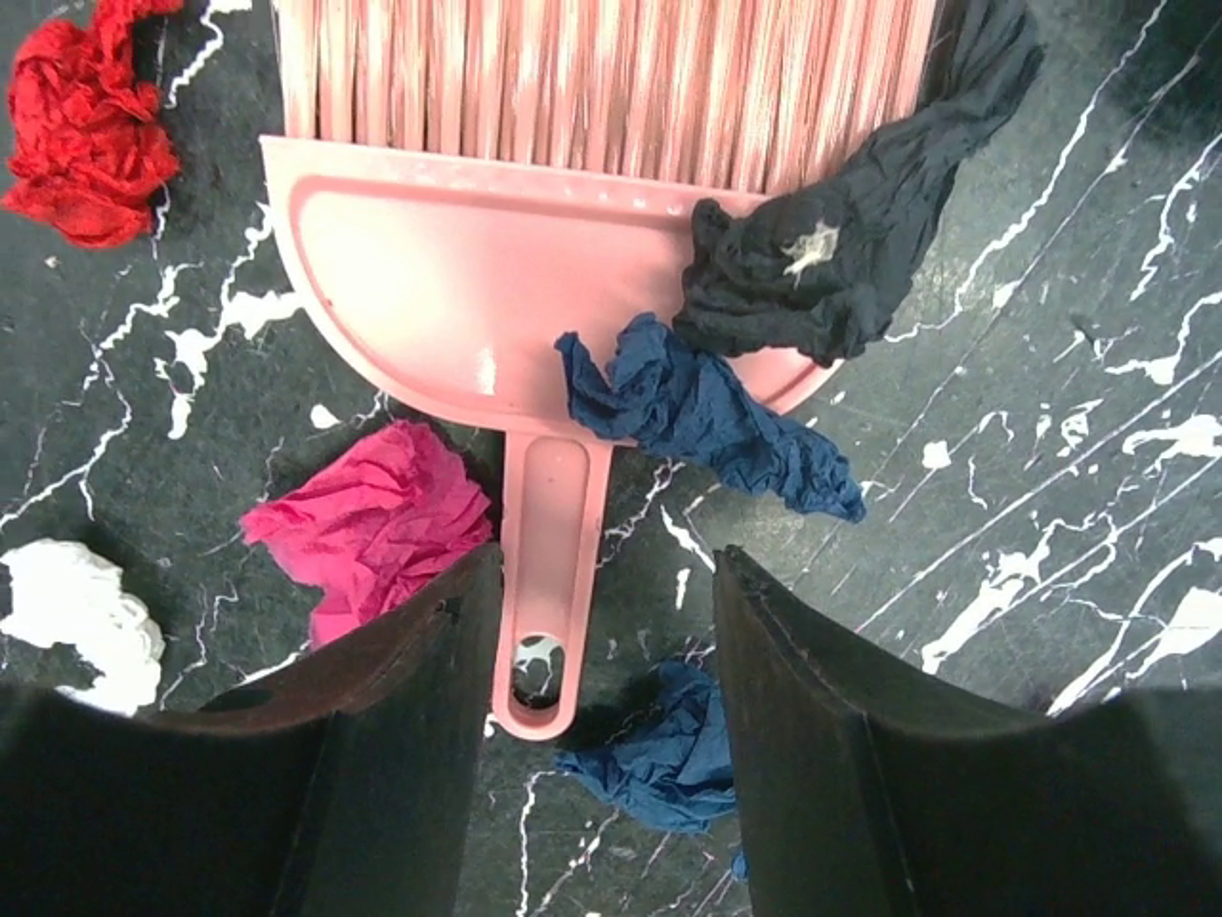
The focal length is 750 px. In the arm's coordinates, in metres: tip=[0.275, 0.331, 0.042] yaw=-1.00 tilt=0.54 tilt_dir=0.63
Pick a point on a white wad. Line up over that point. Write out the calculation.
White wad: at (67, 612)
Spot straight below the gripper: (609, 523)
Offset right in the image: about -0.126 m
Offset up in the image: about -0.020 m
Image right, in the arm's axes = (cos(yaw), sin(yaw)) = (cos(-1.00), sin(-1.00)) = (0.540, -0.841)
Image up, in the arm's axes = (-sin(yaw), cos(yaw)) = (0.841, 0.540)
Move = offset right * image right + offset up * image up = -0.126 * (0.540, -0.841) + (-0.020) * (0.841, 0.540) = (-0.085, 0.095) m
Goal = tip + move = (0.275, 0.331) + (-0.085, 0.095) = (0.190, 0.426) m
Length of the move = sqrt((-0.085)^2 + 0.095^2) = 0.127 m
Lined up before the move (within 0.02 m)? 0.127 >= 0.02, so no
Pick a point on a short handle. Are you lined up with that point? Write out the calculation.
Short handle: at (556, 516)
Spot straight below the gripper: (609, 523)
Offset right in the image: about -0.012 m
Offset up in the image: about 0.002 m
Image right, in the arm's axes = (cos(yaw), sin(yaw)) = (cos(-1.00), sin(-1.00)) = (0.540, -0.841)
Image up, in the arm's axes = (-sin(yaw), cos(yaw)) = (0.841, 0.540)
Move = offset right * image right + offset up * image up = -0.012 * (0.540, -0.841) + 0.002 * (0.841, 0.540) = (-0.005, 0.011) m
Goal = tip + move = (0.275, 0.331) + (-0.005, 0.011) = (0.270, 0.342) m
Length of the move = sqrt((-0.005)^2 + 0.011^2) = 0.012 m
Lined up (within 0.02 m)? 0.012 < 0.02, so yes
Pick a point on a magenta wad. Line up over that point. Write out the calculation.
Magenta wad: at (382, 526)
Spot straight below the gripper: (609, 523)
Offset right in the image: about -0.050 m
Offset up in the image: about 0.001 m
Image right, in the arm's axes = (cos(yaw), sin(yaw)) = (cos(-1.00), sin(-1.00)) = (0.540, -0.841)
Image up, in the arm's axes = (-sin(yaw), cos(yaw)) = (0.841, 0.540)
Move = offset right * image right + offset up * image up = -0.050 * (0.540, -0.841) + 0.001 * (0.841, 0.540) = (-0.026, 0.043) m
Goal = tip + move = (0.275, 0.331) + (-0.026, 0.043) = (0.249, 0.374) m
Length of the move = sqrt((-0.026)^2 + 0.043^2) = 0.050 m
Lined up before the move (within 0.02 m)? 0.050 >= 0.02, so no
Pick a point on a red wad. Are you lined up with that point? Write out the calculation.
Red wad: at (77, 125)
Spot straight below the gripper: (609, 523)
Offset right in the image: about -0.094 m
Offset up in the image: about 0.082 m
Image right, in the arm's axes = (cos(yaw), sin(yaw)) = (cos(-1.00), sin(-1.00)) = (0.540, -0.841)
Image up, in the arm's axes = (-sin(yaw), cos(yaw)) = (0.841, 0.540)
Move = offset right * image right + offset up * image up = -0.094 * (0.540, -0.841) + 0.082 * (0.841, 0.540) = (0.018, 0.123) m
Goal = tip + move = (0.275, 0.331) + (0.018, 0.123) = (0.293, 0.454) m
Length of the move = sqrt(0.018^2 + 0.123^2) = 0.124 m
Lined up (within 0.02 m)? 0.124 >= 0.02, so no
